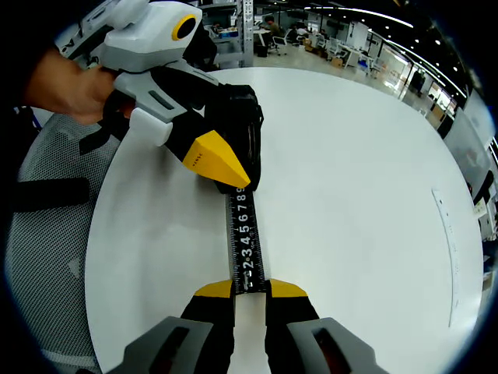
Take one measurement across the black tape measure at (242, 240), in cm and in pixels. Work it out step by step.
Physical span ≈ 2.2 cm
Edges: (229, 242), (258, 239)
Span in the image = √((258 − 229)² + (242 − 239)²) = 29 px
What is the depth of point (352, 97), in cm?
29.7
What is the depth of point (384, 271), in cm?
12.6
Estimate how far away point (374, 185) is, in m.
0.177
